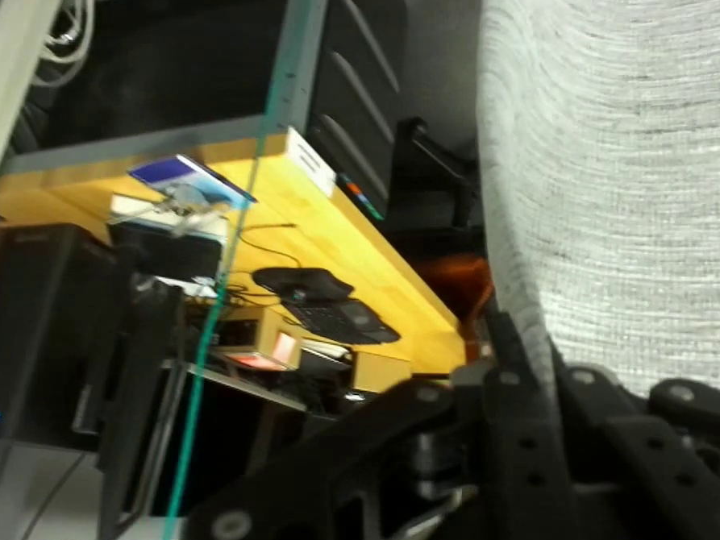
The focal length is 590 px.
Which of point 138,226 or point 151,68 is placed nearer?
point 138,226

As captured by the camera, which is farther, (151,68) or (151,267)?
(151,68)

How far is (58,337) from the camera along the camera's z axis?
1.207 m

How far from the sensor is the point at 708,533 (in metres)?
0.072

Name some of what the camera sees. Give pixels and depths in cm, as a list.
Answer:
- flat blue-and-white packet [193,177]: 101.4 cm
- boxy black case [10,330]: 120.8 cm

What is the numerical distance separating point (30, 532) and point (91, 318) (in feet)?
2.174

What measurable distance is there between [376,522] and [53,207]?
1247 millimetres

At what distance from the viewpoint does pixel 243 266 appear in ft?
4.727

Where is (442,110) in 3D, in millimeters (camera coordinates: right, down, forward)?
(291, -561, 2075)

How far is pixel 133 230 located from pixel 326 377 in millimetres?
1265

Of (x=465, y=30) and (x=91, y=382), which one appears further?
(x=465, y=30)

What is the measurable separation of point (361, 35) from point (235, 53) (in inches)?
11.30

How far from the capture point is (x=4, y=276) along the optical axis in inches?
50.39

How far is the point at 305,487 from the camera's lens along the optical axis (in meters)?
0.094

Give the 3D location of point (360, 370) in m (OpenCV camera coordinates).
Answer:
(0.002, 0.369, 2.172)

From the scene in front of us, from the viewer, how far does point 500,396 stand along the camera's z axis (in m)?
0.118

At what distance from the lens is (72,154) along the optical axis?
114.4cm

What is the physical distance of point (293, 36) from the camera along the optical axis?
1.076 meters
